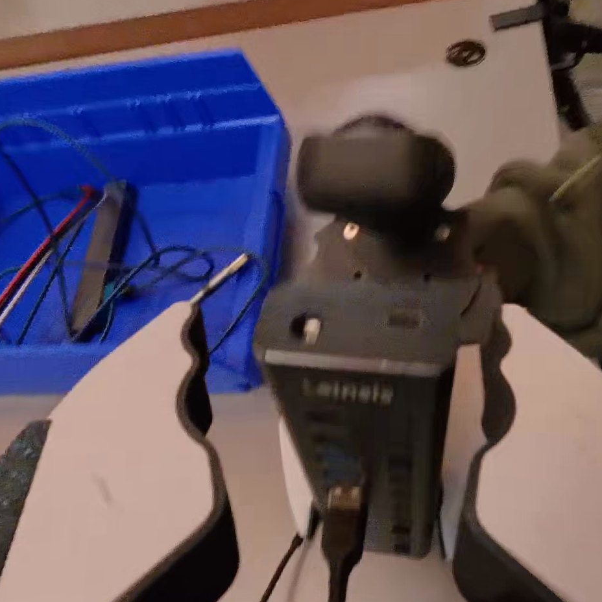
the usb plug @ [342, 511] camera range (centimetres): 17.4
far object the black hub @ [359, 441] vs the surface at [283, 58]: surface at [283, 58]
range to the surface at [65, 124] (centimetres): 42.9
